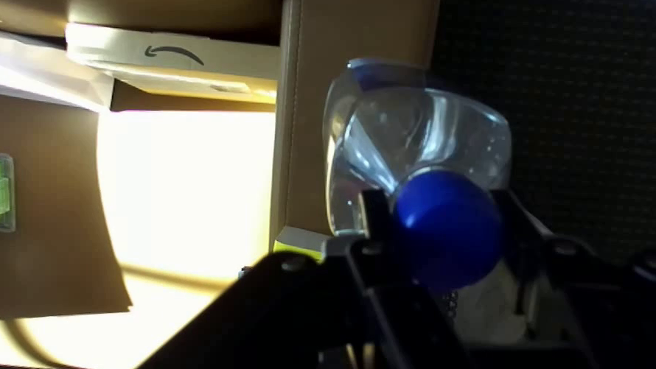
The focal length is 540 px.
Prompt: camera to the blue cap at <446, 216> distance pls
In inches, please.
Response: 5.7 in

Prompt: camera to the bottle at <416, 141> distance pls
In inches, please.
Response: 7.2 in

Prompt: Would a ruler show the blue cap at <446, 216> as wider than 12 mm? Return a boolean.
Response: True

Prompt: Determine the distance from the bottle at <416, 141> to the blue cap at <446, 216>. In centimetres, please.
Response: 4.5 cm

